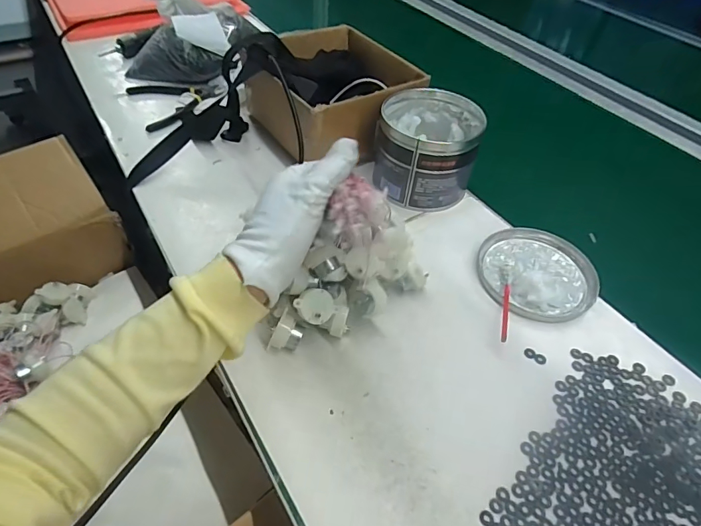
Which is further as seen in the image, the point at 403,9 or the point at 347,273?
the point at 403,9

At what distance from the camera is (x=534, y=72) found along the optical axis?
835 mm

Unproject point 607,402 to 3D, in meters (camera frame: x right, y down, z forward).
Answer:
(0.233, 0.126, 0.391)

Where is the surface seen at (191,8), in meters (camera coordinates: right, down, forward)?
(-0.256, -0.410, 0.693)

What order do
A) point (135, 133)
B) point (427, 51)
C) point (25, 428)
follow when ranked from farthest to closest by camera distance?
point (427, 51)
point (135, 133)
point (25, 428)

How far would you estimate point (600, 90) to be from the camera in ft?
2.659

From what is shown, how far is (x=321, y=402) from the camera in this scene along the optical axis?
378 millimetres

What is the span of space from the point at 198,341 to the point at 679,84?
1343 millimetres

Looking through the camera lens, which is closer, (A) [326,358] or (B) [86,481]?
(B) [86,481]

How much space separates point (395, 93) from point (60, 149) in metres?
0.452

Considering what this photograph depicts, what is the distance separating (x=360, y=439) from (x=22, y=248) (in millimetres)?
493

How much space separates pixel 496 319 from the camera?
1.455 ft

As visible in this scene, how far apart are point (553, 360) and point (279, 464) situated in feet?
0.891

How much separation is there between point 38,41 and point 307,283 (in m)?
1.261

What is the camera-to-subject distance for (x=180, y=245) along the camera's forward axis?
504 millimetres

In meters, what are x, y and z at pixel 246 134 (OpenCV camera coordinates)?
(-0.153, -0.189, 0.633)

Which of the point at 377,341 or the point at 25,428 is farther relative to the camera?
the point at 377,341

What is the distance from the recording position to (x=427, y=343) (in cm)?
42.2

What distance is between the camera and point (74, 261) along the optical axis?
23.91 inches

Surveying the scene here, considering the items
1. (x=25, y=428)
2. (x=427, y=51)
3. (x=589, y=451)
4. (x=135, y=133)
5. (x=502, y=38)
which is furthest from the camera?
(x=427, y=51)

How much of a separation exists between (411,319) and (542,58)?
0.712 m

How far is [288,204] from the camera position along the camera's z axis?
1.033 feet

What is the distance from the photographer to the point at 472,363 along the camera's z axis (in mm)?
410
